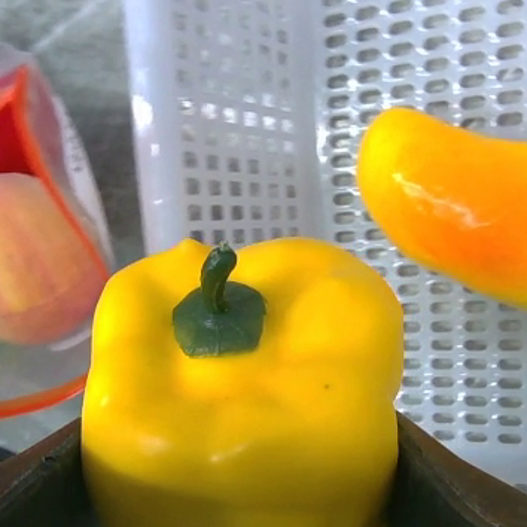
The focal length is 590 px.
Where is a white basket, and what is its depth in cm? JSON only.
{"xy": [259, 91], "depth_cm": 27.1}
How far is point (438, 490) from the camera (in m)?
0.092
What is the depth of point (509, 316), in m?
0.279
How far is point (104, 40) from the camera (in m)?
0.339
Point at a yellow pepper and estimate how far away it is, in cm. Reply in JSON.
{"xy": [240, 423], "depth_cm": 10.4}
